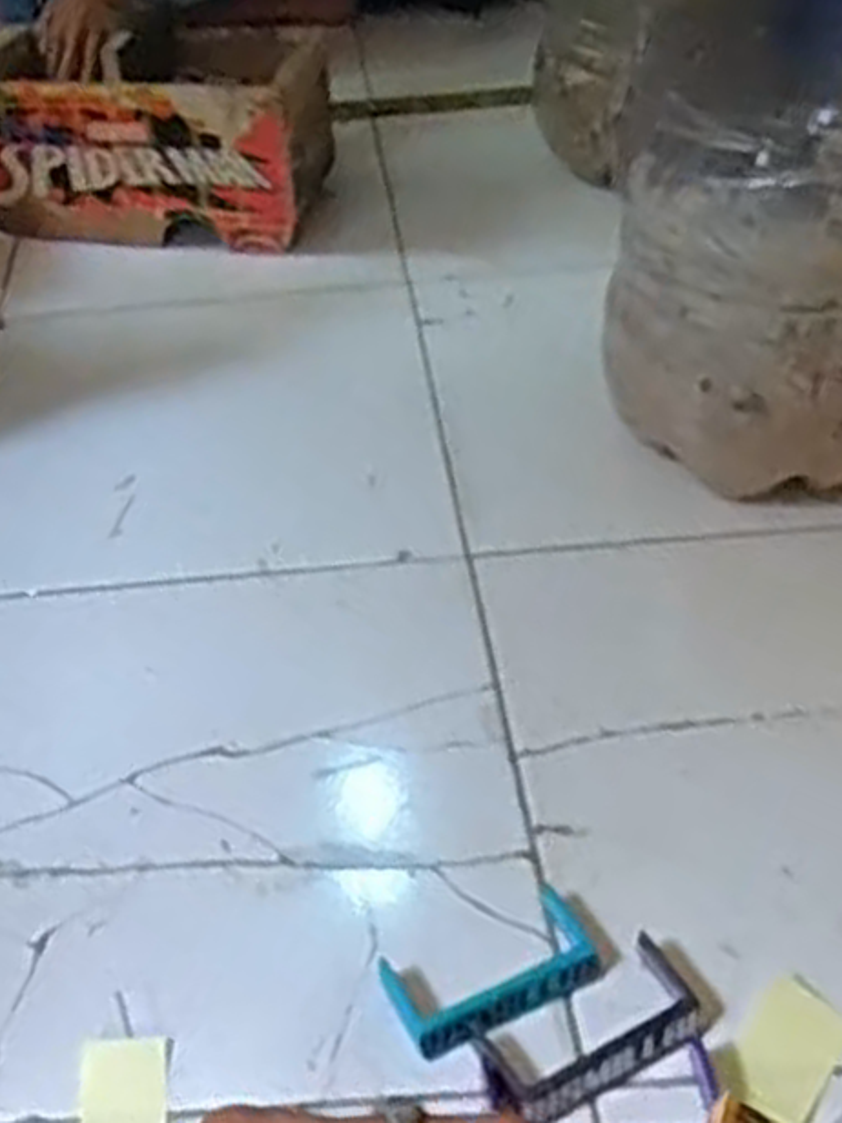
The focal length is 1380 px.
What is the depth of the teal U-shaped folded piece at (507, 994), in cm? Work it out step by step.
Edges: (397, 1016), (586, 926)
True span ≈ 11.0 cm
Apparent span = √((586 - 397)² + (1016 - 926)²) = 209 px
Distance = focal length × true span / apparent span = 1380 × 11.0 / 209 = 72.6 cm
